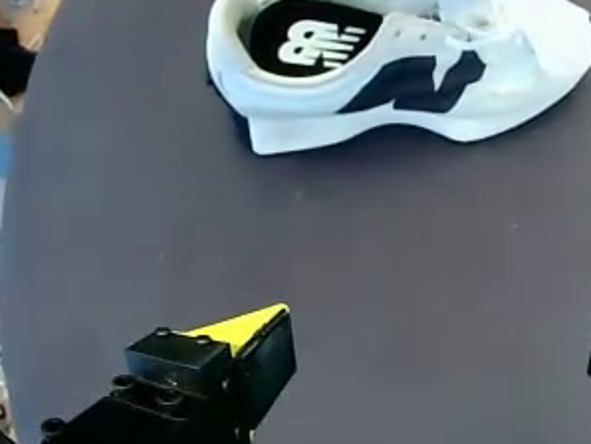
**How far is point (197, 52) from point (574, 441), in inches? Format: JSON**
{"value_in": 17.6}

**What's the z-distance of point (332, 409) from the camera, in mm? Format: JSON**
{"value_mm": 279}

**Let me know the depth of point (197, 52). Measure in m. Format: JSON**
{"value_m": 0.353}

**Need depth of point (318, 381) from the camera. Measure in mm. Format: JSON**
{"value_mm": 284}

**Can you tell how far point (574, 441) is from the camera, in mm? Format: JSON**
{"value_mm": 233}

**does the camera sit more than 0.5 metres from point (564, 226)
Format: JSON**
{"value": false}

